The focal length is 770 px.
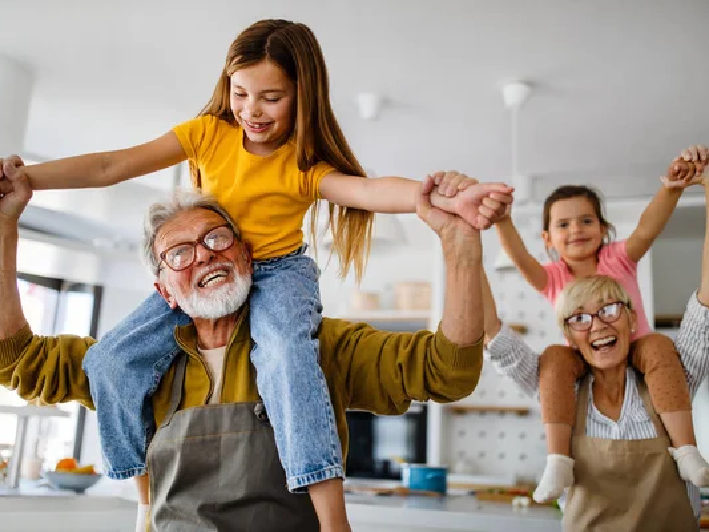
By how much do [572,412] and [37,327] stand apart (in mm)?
4883

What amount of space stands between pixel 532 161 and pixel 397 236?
4.48 ft

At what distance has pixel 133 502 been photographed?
11.6 feet

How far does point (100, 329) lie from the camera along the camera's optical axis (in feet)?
20.7

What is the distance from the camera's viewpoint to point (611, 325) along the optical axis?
1.90m

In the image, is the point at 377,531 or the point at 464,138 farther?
the point at 464,138

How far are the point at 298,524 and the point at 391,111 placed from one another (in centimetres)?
281

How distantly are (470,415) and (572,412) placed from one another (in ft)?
11.0

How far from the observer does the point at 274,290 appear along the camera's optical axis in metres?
1.48

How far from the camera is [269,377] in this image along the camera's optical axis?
54.5 inches

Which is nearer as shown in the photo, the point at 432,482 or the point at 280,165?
the point at 280,165

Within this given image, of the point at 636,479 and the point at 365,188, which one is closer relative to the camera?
the point at 365,188

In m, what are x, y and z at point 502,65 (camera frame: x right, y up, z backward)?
(0.65, 0.88, -3.39)

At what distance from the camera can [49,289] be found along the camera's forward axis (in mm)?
5951

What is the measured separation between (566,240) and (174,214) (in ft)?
4.12

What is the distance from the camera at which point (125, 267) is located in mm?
3888

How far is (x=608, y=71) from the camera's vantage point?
3.42 meters

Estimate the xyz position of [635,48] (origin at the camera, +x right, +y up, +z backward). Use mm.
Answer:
(1170, 907, -3208)

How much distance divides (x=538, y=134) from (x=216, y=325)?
2.99 metres

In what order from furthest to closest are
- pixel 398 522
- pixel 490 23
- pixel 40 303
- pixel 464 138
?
pixel 40 303, pixel 464 138, pixel 490 23, pixel 398 522

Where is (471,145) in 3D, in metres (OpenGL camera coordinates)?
(0.67, 0.69, -4.38)

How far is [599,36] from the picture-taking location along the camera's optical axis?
312 cm

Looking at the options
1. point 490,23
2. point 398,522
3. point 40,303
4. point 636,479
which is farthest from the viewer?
point 40,303
